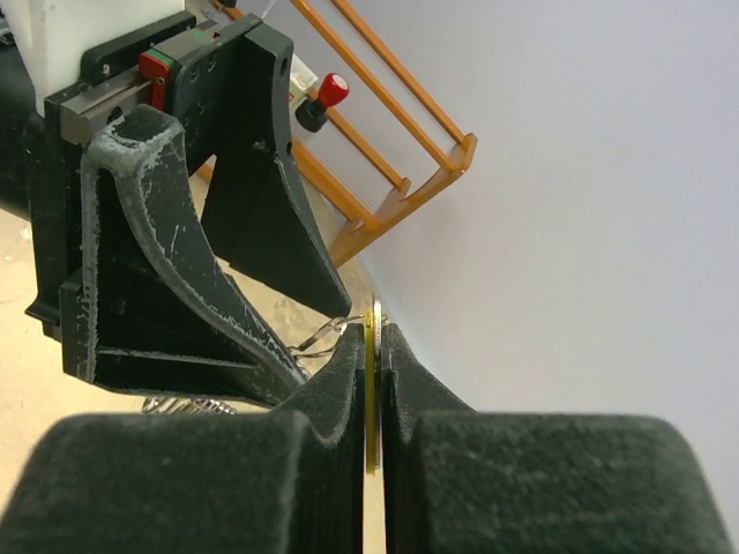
Prompt: How far off is the spot at (46, 17) from whoever took this picture?
Response: approximately 9.2 cm

Prompt: What distance separates the spot at (46, 17) from the spot at (326, 185)?
Response: approximately 51.6 cm

Prompt: Depth of the spot at (326, 185) from the viewer?
Response: approximately 60.2 cm

Prompt: How far is the spot at (37, 379) located from the spot at (363, 308)?
Response: approximately 45.8 cm

Prompt: Quick one: how much further out is the spot at (363, 308) than the spot at (685, 111)?
Response: approximately 23.1 cm

Prompt: in the picture how much farther away the spot at (176, 384) is than the spot at (151, 23)
Response: approximately 3.8 cm

Prompt: I want to know how far the spot at (37, 379) is from the camera.
Response: approximately 41.6 cm

Prompt: Distance between the spot at (176, 384) and the spot at (151, 23) please
Response: approximately 11.3 cm

